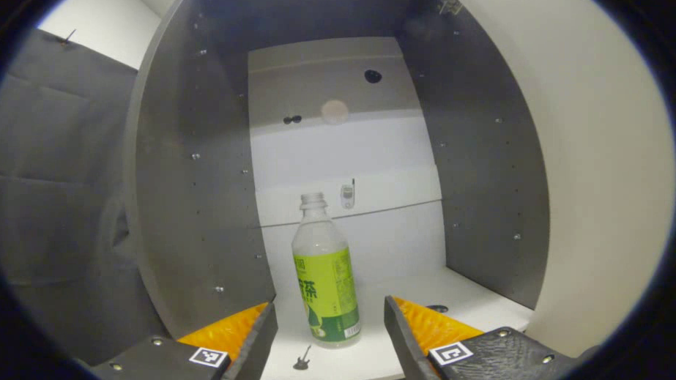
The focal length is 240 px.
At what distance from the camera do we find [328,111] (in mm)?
467

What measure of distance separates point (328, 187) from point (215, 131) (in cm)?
24.7

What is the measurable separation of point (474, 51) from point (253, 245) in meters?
0.495

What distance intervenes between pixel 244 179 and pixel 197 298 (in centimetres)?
26.5

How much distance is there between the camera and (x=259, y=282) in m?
0.371

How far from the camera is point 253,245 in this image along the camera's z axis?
1.271ft

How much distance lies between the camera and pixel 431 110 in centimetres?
43.1

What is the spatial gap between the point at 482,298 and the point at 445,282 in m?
0.104

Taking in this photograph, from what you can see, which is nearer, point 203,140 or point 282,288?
point 203,140

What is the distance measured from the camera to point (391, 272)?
462mm

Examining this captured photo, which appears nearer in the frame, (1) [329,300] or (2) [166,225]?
(2) [166,225]

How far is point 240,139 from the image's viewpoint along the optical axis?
0.397 metres

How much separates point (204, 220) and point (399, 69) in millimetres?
531

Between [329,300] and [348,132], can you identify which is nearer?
[329,300]

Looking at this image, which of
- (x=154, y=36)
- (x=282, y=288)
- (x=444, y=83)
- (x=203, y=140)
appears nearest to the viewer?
(x=154, y=36)

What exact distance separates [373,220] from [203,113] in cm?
37.2

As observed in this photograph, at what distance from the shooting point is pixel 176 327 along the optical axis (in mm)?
130

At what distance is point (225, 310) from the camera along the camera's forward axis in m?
0.224

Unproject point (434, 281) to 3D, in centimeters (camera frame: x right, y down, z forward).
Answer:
(19.0, 20.3, 39.8)

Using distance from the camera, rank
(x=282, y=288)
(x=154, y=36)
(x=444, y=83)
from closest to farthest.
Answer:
1. (x=154, y=36)
2. (x=444, y=83)
3. (x=282, y=288)

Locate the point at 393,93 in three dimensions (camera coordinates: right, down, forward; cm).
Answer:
(12.8, -24.4, 47.6)

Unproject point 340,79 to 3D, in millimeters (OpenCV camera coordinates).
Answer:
(10, -280, 471)

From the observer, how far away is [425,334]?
0.094 metres
